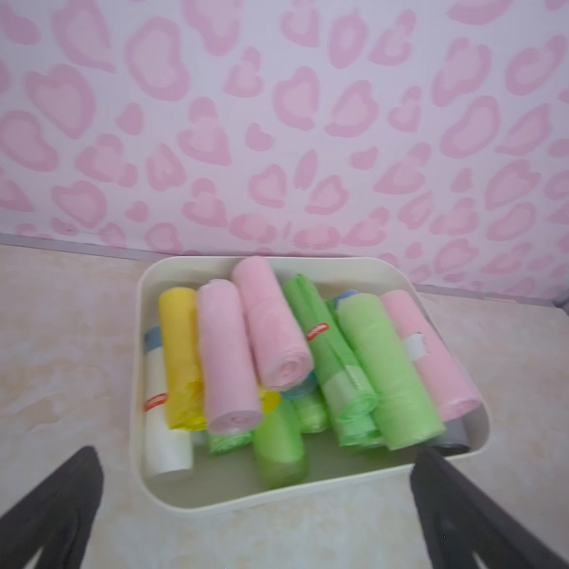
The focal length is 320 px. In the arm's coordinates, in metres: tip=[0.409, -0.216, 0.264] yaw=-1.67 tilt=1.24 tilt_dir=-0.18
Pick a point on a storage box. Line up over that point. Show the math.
Storage box: pixel (223, 487)
Going straight down, the gripper lands at: (193, 559)
Error right in the picture ≈ 0.021 m
Error up in the picture ≈ 0.051 m
Picture right, in the arm's axes = (cos(yaw), sin(yaw)) = (cos(-1.67), sin(-1.67)) = (-0.099, -0.995)
Picture up, in the arm's axes = (-sin(yaw), cos(yaw)) = (0.995, -0.099)
Move = error right × picture right + error up × picture up = 0.021 × (-0.099, -0.995) + 0.051 × (0.995, -0.099) = (0.049, -0.026) m
Goal = tip + move = (0.409, -0.216) + (0.049, -0.026) = (0.458, -0.242) m
Distance to move = √(0.049² + (-0.026)²) = 0.055 m
Already lined up (within 0.02 m)? 0.055 ≥ 0.02, so no
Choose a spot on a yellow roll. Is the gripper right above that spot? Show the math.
Yellow roll: pixel (178, 299)
Going straight down, the gripper lands at: (193, 559)
Error right in the picture ≈ -0.048 m
Error up in the picture ≈ 0.197 m
Picture right, in the arm's axes = (cos(yaw), sin(yaw)) = (cos(-1.67), sin(-1.67)) = (-0.099, -0.995)
Picture up, in the arm's axes = (-sin(yaw), cos(yaw)) = (0.995, -0.099)
Move = error right × picture right + error up × picture up = -0.048 × (-0.099, -0.995) + 0.197 × (0.995, -0.099) = (0.201, 0.028) m
Goal = tip + move = (0.409, -0.216) + (0.201, 0.028) = (0.610, -0.188) m
Distance to move = √(0.201² + 0.028²) = 0.203 m
Lined up (within 0.02 m)? 0.203 ≥ 0.02, so no
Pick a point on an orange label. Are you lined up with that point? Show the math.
Orange label: pixel (159, 399)
Going straight down, the gripper lands at: (193, 559)
Error right in the picture ≈ -0.050 m
Error up in the picture ≈ 0.110 m
Picture right, in the arm's axes = (cos(yaw), sin(yaw)) = (cos(-1.67), sin(-1.67)) = (-0.099, -0.995)
Picture up, in the arm's axes = (-sin(yaw), cos(yaw)) = (0.995, -0.099)
Move = error right × picture right + error up × picture up = -0.050 × (-0.099, -0.995) + 0.110 × (0.995, -0.099) = (0.114, 0.039) m
Goal = tip + move = (0.409, -0.216) + (0.114, 0.039) = (0.523, -0.177) m
Distance to move = √(0.114² + 0.039²) = 0.120 m
Lined up (within 0.02 m)? 0.120 ≥ 0.02, so no
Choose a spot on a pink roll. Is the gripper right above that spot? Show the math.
Pink roll: pixel (447, 382)
Going straight down, the gripper lands at: (193, 559)
Error right in the picture ≈ 0.217 m
Error up in the picture ≈ 0.115 m
Picture right, in the arm's axes = (cos(yaw), sin(yaw)) = (cos(-1.67), sin(-1.67)) = (-0.099, -0.995)
Picture up, in the arm's axes = (-sin(yaw), cos(yaw)) = (0.995, -0.099)
Move = error right × picture right + error up × picture up = 0.217 × (-0.099, -0.995) + 0.115 × (0.995, -0.099) = (0.093, -0.227) m
Goal = tip + move = (0.409, -0.216) + (0.093, -0.227) = (0.502, -0.443) m
Distance to move = √(0.093² + (-0.227)²) = 0.245 m
Lined up (within 0.02 m)? 0.245 ≥ 0.02, so no
